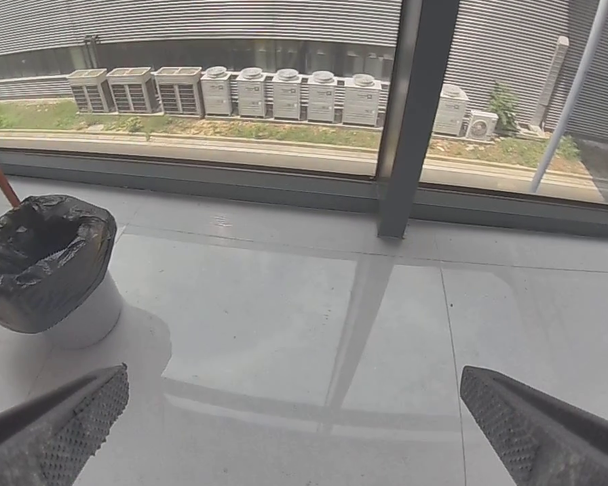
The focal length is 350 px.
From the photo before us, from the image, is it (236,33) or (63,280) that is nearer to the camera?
(63,280)

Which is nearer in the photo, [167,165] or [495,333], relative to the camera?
[495,333]

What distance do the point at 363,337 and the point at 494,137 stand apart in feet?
1.93

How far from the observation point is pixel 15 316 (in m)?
0.46

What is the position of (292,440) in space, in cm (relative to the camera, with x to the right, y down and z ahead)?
(-1.7, 32.7, 54.7)

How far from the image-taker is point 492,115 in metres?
0.76

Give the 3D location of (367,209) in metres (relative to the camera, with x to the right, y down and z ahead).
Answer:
(0.165, -0.087, 0.904)

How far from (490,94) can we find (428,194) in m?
0.30

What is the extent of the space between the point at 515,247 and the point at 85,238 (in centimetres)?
95.8

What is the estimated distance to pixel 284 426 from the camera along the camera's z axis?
56.3cm

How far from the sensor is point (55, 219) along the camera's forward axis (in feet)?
1.82

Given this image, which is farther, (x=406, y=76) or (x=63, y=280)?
(x=406, y=76)

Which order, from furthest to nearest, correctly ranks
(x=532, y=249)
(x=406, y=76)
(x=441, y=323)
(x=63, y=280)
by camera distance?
(x=532, y=249), (x=441, y=323), (x=406, y=76), (x=63, y=280)

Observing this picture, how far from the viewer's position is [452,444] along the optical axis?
53.7cm

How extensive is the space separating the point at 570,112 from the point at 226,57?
2.809ft

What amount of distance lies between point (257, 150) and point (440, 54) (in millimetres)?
533

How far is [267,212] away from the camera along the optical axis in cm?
90.9

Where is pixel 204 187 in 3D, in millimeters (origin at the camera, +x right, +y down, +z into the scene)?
(-270, -148, 926)

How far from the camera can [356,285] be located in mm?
761

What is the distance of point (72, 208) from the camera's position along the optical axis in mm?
551

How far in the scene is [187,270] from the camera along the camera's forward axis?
0.78m

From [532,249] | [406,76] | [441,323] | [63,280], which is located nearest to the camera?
[63,280]

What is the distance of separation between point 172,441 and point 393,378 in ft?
1.31
